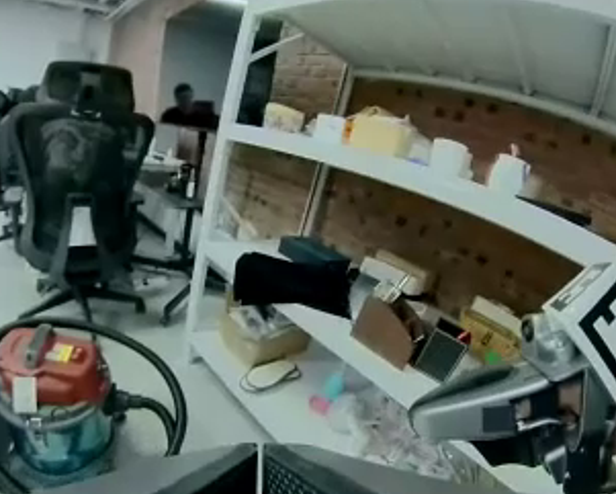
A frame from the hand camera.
Where along the depth axis is pixel (340, 93), counting from the camera? (in m) Round it. -> 1.4 metres
Find the vacuum cleaner. Give the pixel, then the depth in m. -> (50, 398), 0.5 metres
Checking: how far is pixel (340, 138) from my camera right now? (in m) Round it. -> 0.8 metres
